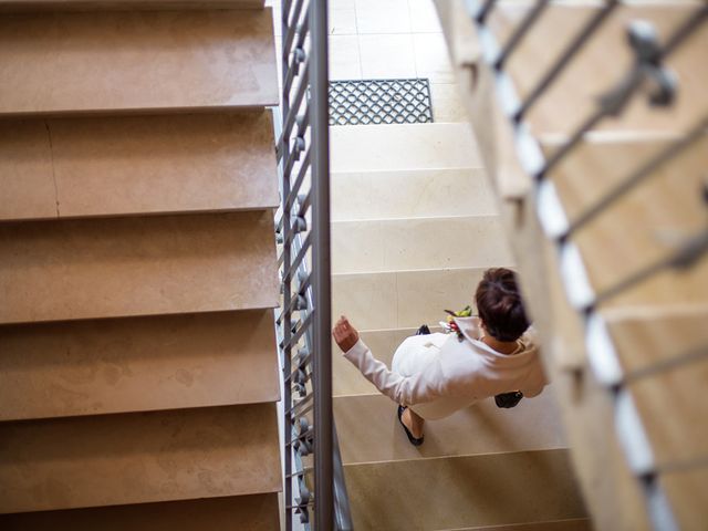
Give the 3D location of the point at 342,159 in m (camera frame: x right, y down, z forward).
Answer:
(-0.06, -0.56, 4.10)

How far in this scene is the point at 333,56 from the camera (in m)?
4.55

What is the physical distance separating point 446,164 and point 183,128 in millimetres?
1823

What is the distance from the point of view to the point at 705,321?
120 centimetres

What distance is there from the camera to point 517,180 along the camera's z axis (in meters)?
1.39

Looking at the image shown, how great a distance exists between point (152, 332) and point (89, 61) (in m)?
0.95

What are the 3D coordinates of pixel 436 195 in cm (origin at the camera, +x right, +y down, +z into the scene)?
(41, -35, 390)

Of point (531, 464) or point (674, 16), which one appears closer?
point (674, 16)

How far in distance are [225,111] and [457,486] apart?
1.71 m

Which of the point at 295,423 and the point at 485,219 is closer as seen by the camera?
the point at 295,423

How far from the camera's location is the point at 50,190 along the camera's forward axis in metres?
2.55

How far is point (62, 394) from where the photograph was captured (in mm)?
2695

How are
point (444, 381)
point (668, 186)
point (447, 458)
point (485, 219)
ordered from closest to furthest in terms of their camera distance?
point (668, 186) → point (444, 381) → point (447, 458) → point (485, 219)

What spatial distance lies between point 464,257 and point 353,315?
2.08 ft

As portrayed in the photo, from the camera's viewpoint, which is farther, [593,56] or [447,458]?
[447,458]

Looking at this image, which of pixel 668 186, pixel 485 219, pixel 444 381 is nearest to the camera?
pixel 668 186

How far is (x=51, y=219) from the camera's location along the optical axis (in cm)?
261

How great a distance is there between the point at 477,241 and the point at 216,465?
1.65m

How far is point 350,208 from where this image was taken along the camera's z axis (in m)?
3.82

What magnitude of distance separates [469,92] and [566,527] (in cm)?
217

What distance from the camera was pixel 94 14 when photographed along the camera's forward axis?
262cm

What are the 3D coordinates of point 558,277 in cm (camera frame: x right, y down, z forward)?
(34, 2, 128)

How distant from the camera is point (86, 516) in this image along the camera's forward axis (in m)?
3.00
